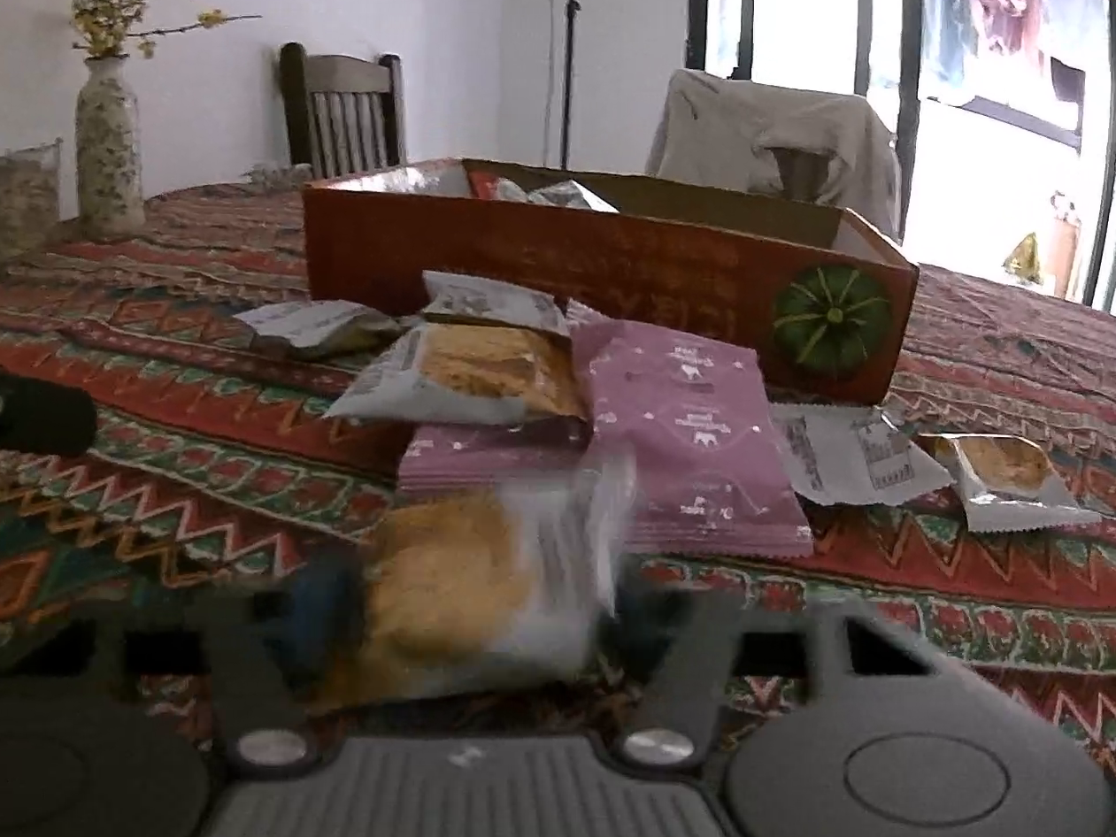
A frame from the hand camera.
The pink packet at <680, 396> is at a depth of 20.2cm.
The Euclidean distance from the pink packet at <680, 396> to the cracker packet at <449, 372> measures 7.4cm.
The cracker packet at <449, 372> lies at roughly 20.9cm from the camera.
